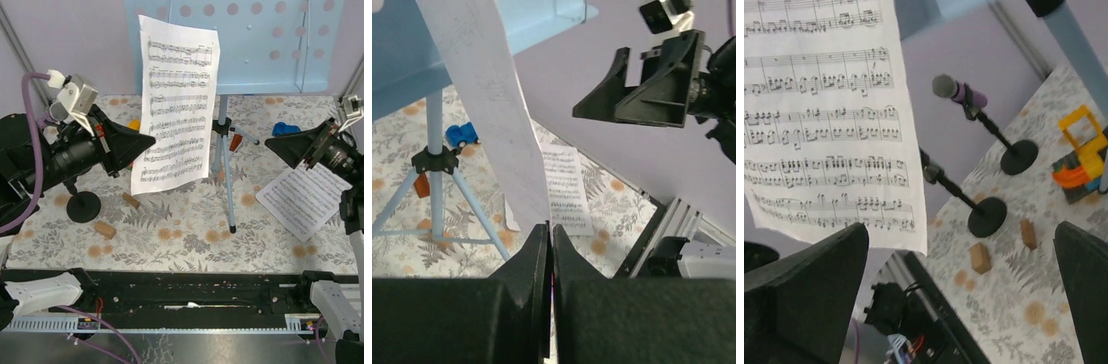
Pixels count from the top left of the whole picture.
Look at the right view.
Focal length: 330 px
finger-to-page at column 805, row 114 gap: 17.2 centimeters
